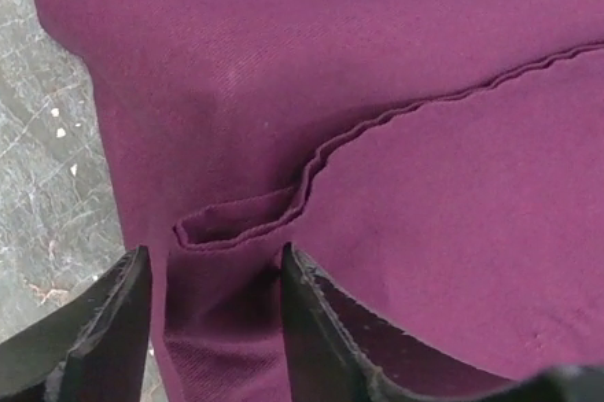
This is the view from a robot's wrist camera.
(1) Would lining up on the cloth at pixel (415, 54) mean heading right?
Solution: yes
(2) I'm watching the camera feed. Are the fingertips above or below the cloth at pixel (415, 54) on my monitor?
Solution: below
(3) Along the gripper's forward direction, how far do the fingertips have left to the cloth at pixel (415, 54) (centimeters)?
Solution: 4.7
